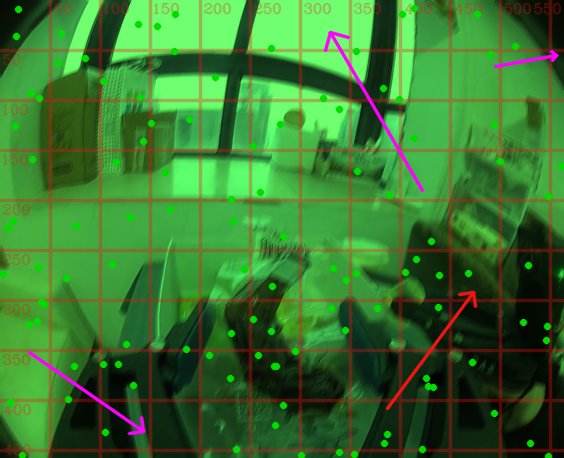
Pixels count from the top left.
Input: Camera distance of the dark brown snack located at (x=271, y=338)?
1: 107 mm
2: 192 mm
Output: 1
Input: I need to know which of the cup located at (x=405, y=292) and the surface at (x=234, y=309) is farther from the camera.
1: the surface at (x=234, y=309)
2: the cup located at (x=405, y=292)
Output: 2
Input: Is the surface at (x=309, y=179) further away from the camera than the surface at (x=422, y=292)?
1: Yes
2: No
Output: 1
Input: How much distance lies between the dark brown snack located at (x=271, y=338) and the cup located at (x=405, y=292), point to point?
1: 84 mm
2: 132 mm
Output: 2
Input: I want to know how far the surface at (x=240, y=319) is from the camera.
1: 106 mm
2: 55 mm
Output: 1
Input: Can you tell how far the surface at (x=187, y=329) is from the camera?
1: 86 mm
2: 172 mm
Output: 1
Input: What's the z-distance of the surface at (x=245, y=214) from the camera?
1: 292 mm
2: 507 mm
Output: 2
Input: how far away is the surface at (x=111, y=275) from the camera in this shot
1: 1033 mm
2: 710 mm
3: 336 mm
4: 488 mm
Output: 4
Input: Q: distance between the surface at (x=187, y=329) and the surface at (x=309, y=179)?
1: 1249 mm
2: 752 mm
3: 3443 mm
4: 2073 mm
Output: 2
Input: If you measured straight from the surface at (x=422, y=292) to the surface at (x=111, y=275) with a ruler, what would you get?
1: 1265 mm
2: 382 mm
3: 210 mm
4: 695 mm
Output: 4
